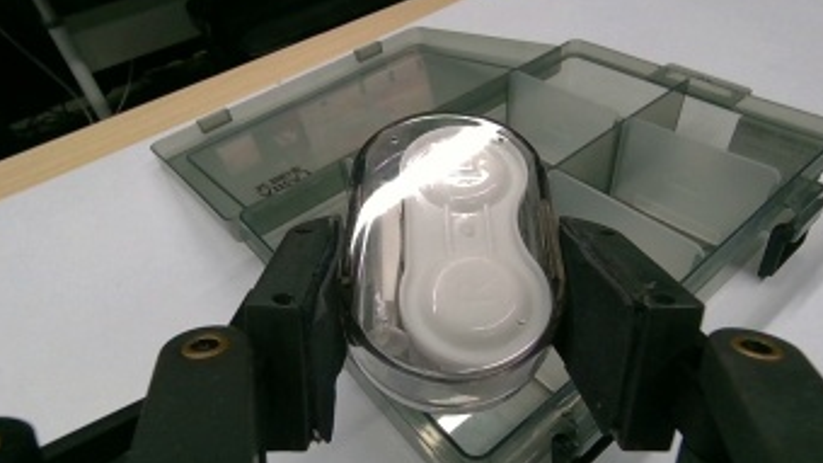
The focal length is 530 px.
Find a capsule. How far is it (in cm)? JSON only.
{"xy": [451, 260], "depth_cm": 8.7}
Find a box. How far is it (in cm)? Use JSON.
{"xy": [654, 151], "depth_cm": 20.9}
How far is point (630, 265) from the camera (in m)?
0.085
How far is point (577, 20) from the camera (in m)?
0.386
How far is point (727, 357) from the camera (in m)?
0.068
